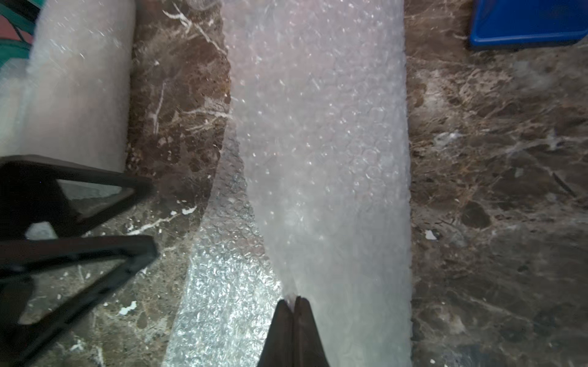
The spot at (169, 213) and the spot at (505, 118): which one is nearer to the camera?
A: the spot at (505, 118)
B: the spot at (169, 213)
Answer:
A: the spot at (505, 118)
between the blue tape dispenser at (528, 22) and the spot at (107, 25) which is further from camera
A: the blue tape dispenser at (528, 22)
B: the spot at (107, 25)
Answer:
B: the spot at (107, 25)
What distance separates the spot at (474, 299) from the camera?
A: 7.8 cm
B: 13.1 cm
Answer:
B: 13.1 cm
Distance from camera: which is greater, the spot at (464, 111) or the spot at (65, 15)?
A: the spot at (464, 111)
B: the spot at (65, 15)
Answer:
B: the spot at (65, 15)
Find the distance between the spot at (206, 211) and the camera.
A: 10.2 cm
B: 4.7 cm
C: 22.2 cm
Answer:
C: 22.2 cm
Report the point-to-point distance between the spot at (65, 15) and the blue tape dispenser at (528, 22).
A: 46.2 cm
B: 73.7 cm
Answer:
A: 46.2 cm
